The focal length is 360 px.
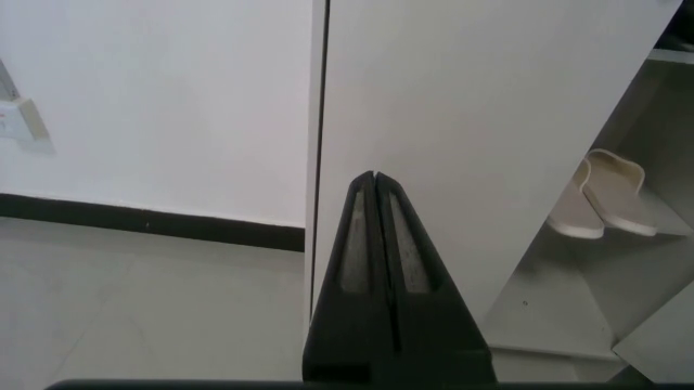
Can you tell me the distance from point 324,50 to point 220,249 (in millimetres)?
698

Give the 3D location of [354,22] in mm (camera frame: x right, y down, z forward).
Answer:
(7, -142, 285)

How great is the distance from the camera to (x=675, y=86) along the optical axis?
57.1 centimetres

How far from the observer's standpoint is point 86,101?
0.69m

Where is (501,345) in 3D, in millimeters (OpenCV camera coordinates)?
(263, 246, 601)

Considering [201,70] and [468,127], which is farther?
[201,70]

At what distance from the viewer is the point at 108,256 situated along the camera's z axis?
2.761 feet

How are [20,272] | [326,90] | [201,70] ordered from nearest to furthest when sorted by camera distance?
[326,90] → [201,70] → [20,272]

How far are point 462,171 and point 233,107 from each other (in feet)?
1.56

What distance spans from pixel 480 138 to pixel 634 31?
5.44 inches

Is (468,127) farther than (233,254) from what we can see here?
No

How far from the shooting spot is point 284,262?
871mm

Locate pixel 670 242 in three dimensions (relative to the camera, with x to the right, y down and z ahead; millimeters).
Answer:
(491, 64, 538)

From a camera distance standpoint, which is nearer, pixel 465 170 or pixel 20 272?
pixel 465 170

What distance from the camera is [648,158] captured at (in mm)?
599

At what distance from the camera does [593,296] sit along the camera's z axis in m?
0.69

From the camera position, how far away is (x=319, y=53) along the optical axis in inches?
11.57

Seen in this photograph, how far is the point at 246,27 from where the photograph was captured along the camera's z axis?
588 millimetres

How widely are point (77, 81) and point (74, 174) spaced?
0.24m

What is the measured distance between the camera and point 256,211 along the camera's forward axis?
32.77 inches

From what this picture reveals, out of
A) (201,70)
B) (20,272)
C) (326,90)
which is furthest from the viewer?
(20,272)

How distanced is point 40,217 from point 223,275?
1.643 feet

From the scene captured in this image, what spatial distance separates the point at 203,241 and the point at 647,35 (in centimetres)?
88.2
